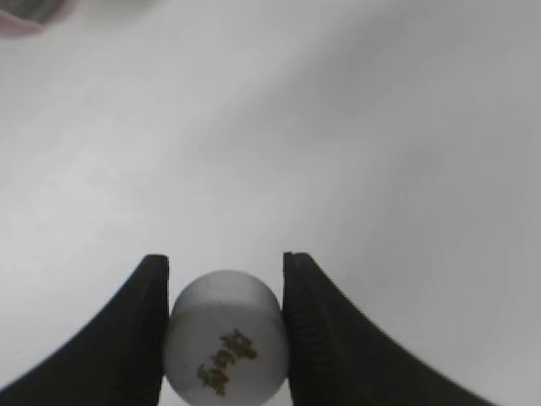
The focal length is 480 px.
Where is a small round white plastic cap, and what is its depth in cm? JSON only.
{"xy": [226, 345], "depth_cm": 10.4}
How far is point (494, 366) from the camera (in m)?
0.27
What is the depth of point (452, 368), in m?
0.28
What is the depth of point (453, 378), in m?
0.28
